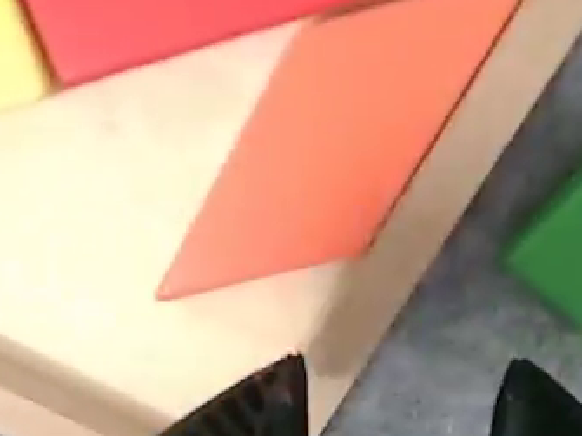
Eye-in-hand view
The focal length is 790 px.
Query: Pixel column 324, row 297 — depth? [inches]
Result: Pixel column 324, row 297 has a depth from the camera of 5.4 inches.
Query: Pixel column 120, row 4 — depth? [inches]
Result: Pixel column 120, row 4 has a depth from the camera of 4.7 inches.
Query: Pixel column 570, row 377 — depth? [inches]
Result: Pixel column 570, row 377 has a depth from the camera of 5.6 inches.
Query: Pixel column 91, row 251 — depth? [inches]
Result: Pixel column 91, row 251 has a depth from the camera of 5.5 inches.
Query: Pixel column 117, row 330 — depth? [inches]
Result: Pixel column 117, row 330 has a depth from the camera of 5.6 inches.
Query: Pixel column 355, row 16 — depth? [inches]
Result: Pixel column 355, row 16 has a depth from the camera of 4.7 inches.
